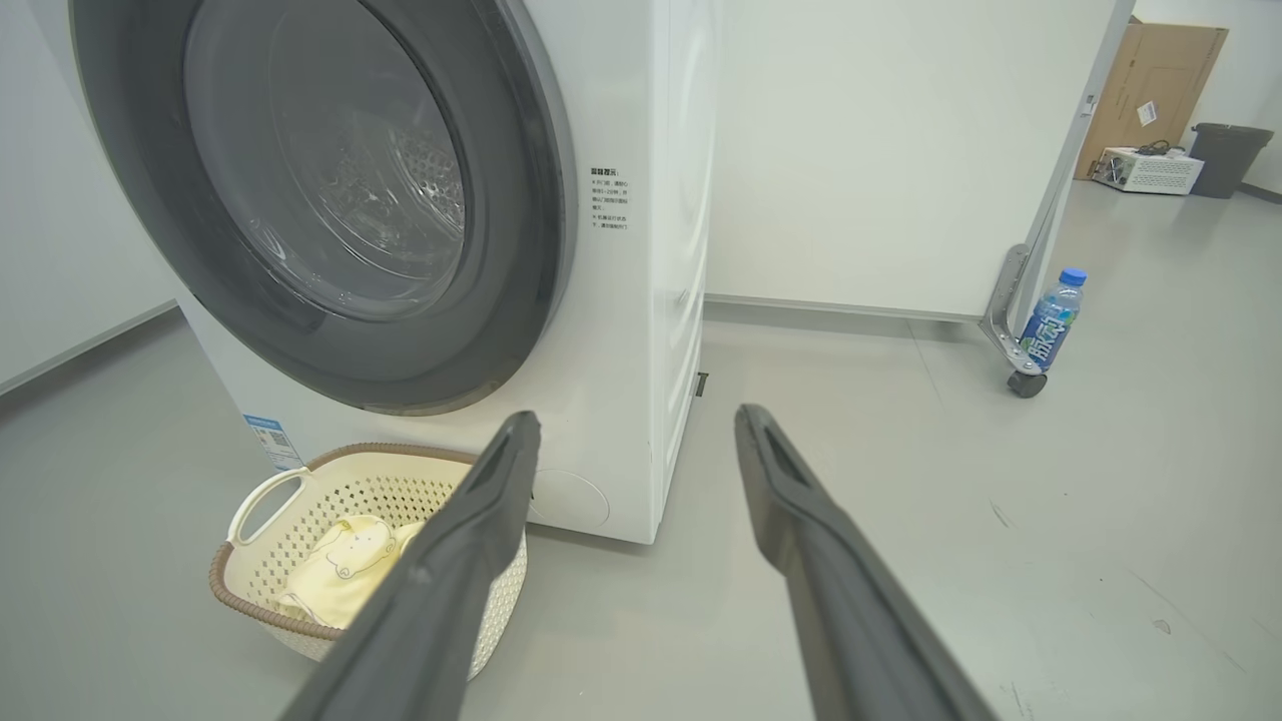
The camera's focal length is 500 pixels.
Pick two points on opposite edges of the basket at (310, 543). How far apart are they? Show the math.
True size ≈ 22.1 cm
Opposite edges: (252, 618), (390, 444)
Size in the image = √((390 − 252)² + (618 − 444)²) = 222 px
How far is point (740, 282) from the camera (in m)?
1.069
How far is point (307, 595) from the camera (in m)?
0.487
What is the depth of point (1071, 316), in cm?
87.6
